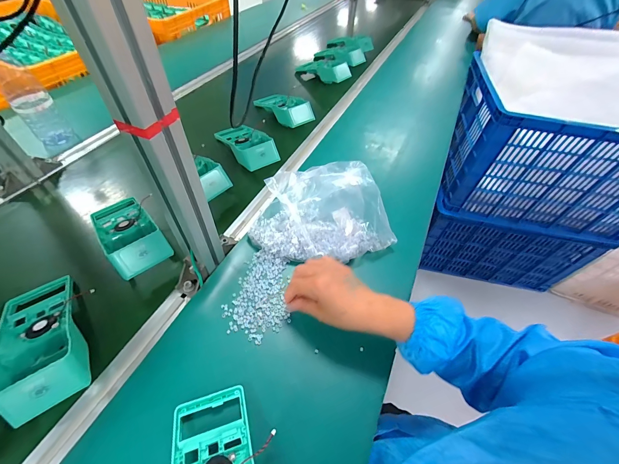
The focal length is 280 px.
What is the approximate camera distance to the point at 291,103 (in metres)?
0.767

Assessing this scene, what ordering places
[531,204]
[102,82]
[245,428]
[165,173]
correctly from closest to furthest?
[102,82]
[165,173]
[245,428]
[531,204]

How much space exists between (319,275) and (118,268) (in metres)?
0.303

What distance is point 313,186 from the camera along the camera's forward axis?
0.475 meters

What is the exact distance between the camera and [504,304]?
1.419 metres

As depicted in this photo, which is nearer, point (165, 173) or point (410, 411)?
point (165, 173)

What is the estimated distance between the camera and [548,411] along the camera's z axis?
19.2 cm

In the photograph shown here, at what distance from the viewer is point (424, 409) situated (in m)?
0.511

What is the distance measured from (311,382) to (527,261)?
4.206ft

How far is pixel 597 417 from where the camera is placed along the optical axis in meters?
0.167

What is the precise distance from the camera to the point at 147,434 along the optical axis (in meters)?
0.321

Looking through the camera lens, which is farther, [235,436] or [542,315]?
[542,315]

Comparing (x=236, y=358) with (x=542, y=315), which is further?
(x=542, y=315)

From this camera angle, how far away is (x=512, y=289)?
135.6 cm

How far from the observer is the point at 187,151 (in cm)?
29.8

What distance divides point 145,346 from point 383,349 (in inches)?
13.07

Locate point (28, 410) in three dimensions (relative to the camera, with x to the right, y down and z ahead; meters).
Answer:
(-0.306, 0.194, 0.301)

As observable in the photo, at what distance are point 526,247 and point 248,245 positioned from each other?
1208mm

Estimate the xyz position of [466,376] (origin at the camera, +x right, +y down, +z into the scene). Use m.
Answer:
(0.186, 0.171, 0.328)

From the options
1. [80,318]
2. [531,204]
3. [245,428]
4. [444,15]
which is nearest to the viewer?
[245,428]

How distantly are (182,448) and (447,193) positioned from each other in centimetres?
106.9

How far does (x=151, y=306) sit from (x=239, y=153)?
1.119 ft

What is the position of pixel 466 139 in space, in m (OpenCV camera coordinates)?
(0.555, -0.328, 0.979)
